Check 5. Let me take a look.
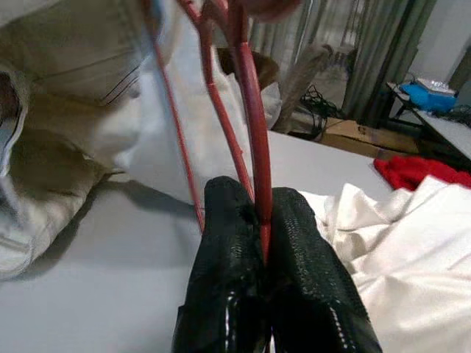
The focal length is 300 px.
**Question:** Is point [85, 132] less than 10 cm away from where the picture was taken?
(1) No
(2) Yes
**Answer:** 1

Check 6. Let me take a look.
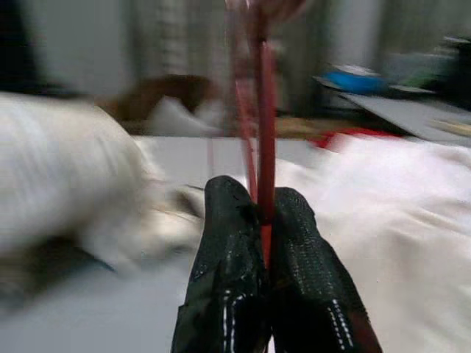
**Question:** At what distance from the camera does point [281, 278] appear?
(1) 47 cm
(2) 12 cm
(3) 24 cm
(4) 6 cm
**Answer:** 4

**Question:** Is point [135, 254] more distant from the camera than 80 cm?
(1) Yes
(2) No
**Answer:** 2

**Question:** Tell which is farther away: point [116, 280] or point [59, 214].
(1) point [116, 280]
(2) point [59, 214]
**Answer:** 1

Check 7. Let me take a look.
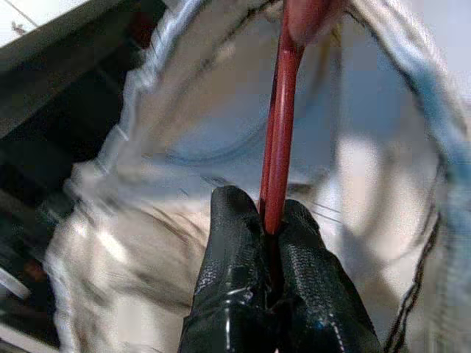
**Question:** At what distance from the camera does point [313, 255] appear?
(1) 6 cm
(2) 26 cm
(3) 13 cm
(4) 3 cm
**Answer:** 1

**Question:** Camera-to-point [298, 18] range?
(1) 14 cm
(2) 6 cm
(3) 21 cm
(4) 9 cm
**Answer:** 2

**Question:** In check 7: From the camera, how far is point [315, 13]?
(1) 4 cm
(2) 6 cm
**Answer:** 2

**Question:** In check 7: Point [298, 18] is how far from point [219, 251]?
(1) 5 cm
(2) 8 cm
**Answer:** 1

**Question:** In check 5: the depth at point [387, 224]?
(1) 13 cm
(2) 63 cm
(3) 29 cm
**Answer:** 3

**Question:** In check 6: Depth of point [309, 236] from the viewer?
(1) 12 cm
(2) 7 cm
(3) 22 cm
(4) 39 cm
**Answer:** 2

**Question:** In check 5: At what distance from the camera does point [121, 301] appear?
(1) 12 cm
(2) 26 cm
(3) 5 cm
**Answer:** 2

